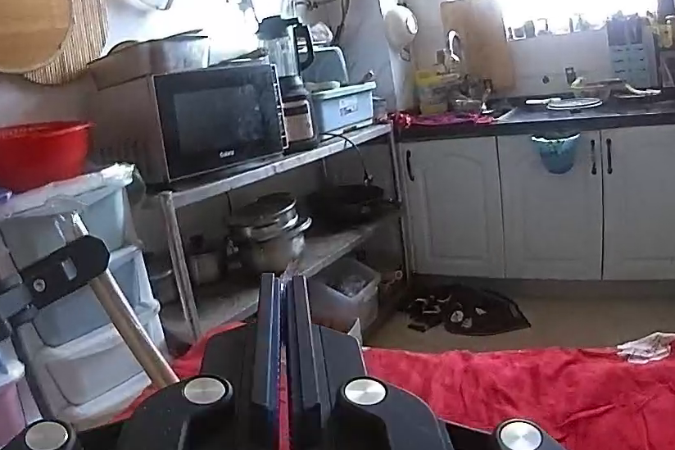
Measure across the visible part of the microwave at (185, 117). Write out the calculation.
Physical span ~ 25.9 cm
Edge pixels: (179, 71), (194, 176)
Span in pixels = sqrt((194 - 179)**2 + (176 - 71)**2) = 106 px
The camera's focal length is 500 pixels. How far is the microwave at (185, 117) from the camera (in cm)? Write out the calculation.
Depth = focal length * physical span / span in pixels = 500 * 25.9 / 106 = 122.2 cm
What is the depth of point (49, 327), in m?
0.957
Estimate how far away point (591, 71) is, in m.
1.939
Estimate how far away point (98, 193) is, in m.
1.008
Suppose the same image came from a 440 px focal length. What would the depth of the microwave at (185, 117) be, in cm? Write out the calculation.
Depth = focal length * physical span / span in pixels = 440 * 25.9 / 106 = 107.5 cm
